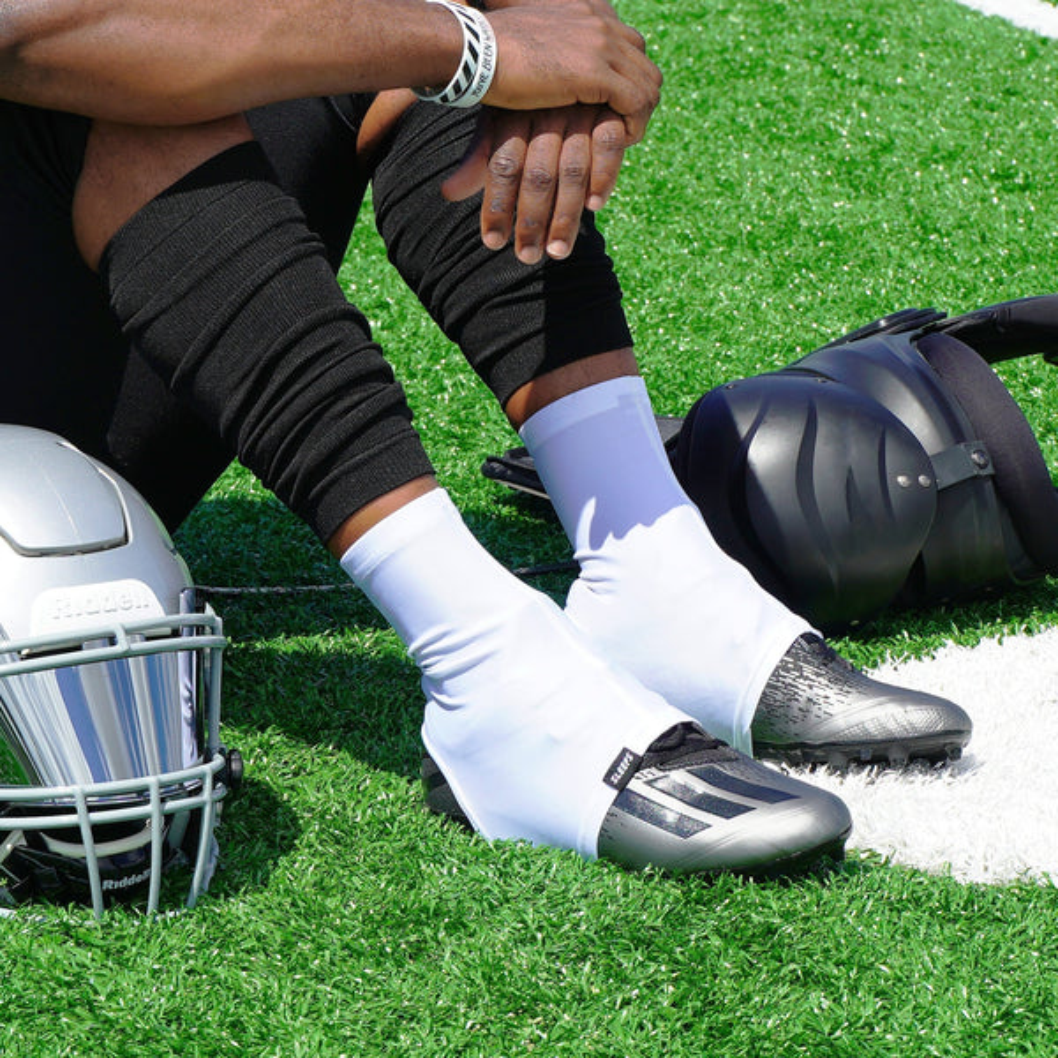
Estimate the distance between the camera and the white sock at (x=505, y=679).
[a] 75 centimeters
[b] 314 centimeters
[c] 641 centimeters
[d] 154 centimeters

d

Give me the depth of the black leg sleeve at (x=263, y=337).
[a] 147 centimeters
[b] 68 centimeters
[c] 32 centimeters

a

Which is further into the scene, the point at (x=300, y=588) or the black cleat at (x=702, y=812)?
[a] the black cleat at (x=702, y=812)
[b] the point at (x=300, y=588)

b

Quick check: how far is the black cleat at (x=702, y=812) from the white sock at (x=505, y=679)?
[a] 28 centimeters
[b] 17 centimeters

b

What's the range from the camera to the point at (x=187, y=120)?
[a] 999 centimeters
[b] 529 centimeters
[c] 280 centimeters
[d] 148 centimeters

d

